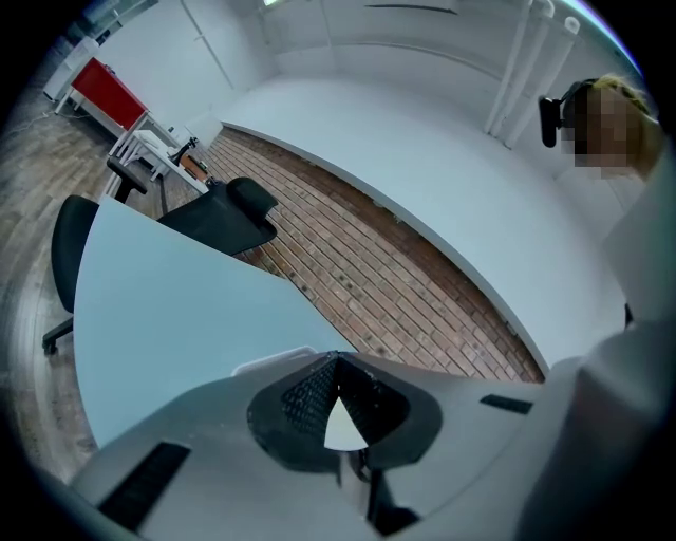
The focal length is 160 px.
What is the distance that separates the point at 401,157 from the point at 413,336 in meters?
1.064

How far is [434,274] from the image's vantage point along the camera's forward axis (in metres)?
0.800

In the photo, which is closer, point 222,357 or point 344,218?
point 222,357

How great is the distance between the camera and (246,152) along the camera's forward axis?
1.315 m

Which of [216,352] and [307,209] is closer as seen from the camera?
[216,352]

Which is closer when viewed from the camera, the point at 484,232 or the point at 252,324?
the point at 252,324

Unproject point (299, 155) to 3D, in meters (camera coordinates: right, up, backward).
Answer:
(-0.312, 0.925, -1.085)

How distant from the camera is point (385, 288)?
82.1 centimetres

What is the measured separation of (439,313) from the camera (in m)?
0.750

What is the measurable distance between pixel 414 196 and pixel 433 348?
2.691 feet

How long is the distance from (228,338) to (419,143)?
4.622 feet

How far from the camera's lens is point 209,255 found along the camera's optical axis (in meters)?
0.349

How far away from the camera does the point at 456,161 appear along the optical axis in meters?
0.798

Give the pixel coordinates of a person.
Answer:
(618, 138)

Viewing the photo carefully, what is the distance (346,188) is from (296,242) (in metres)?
0.498

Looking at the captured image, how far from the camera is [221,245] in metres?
0.662

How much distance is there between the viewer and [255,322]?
29.8 cm

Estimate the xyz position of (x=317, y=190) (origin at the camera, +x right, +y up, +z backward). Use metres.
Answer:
(-0.148, 0.566, -1.032)

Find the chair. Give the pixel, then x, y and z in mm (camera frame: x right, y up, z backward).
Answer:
(227, 212), at (-611, 326, -744)
